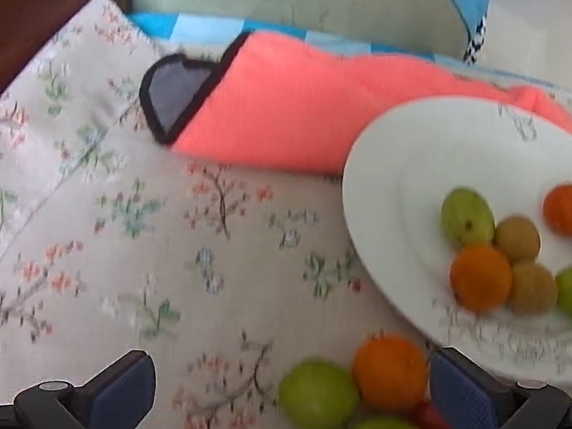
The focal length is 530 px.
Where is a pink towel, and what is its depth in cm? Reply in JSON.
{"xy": [287, 105], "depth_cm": 31.8}
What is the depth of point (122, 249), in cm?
26.8
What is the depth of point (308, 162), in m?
0.311
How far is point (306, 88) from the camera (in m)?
0.328
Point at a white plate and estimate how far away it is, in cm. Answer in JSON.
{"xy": [429, 147], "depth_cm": 32.3}
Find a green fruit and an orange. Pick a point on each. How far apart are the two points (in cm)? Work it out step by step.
Green fruit: pixel (319, 395), depth: about 20.3 cm
Orange: pixel (390, 366), depth: about 21.1 cm
Gap in the image plane: about 3.1 cm
Depth gap = 21.1 - 20.3 = 0.8 cm
Total distance = sqrt(gap in the image plane^2 + depth gap^2) = sqrt(3.1^2 + 0.8^2) = 3.2 cm
